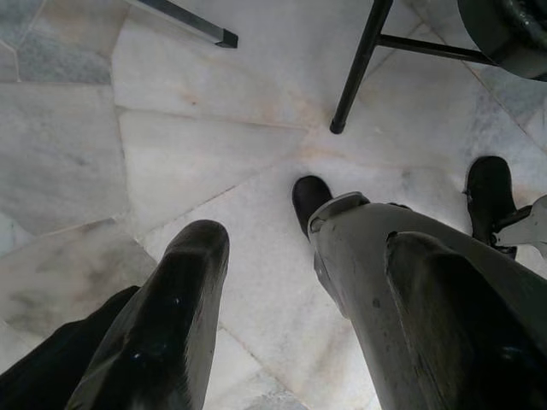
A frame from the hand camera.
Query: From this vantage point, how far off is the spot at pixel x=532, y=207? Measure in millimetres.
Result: 499
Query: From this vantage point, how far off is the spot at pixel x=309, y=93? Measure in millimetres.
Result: 612
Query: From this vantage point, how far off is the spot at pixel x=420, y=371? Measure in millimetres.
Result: 84
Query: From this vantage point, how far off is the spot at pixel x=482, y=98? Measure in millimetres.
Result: 608
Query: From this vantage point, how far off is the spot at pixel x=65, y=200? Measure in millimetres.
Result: 645
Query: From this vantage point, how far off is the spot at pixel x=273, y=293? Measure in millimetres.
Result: 652
